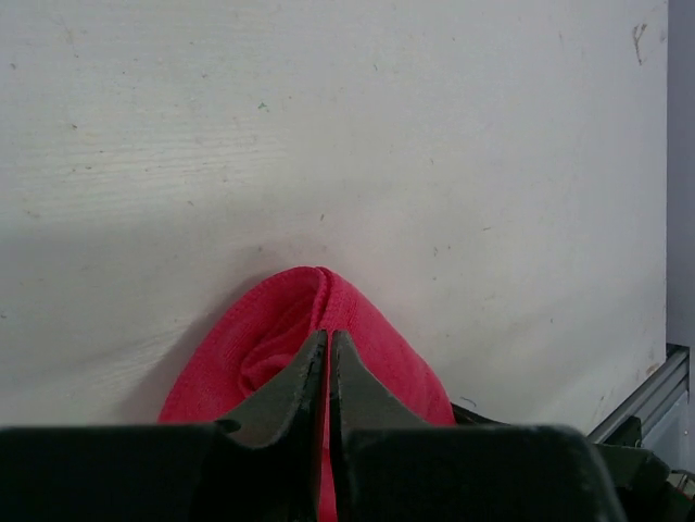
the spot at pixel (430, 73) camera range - 29.8 cm
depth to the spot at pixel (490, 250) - 35.4 cm
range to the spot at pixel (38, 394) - 17.8 cm
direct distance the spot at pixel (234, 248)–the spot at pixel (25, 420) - 11.6 cm
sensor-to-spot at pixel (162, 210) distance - 20.2 cm
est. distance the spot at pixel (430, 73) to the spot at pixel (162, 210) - 20.6 cm
